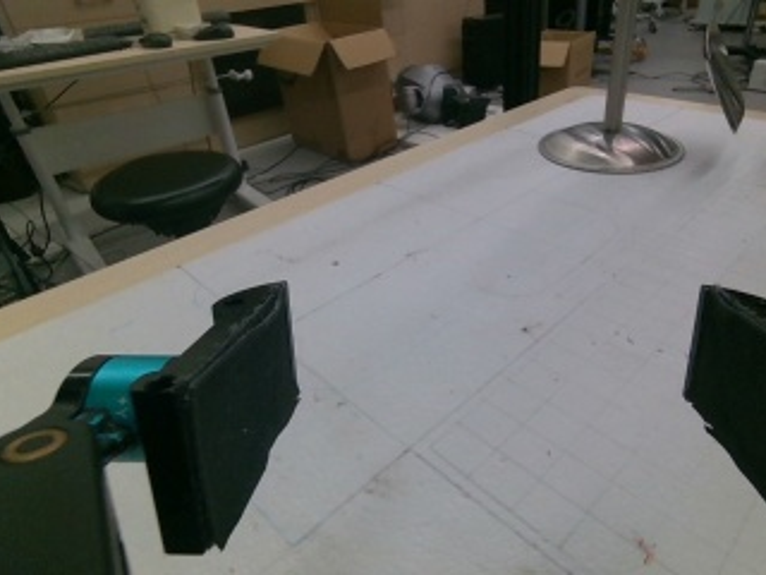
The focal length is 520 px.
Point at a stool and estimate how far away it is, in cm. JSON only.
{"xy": [166, 190], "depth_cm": 106.0}
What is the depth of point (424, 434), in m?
0.248
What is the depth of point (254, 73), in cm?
244.7
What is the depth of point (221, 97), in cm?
182.0
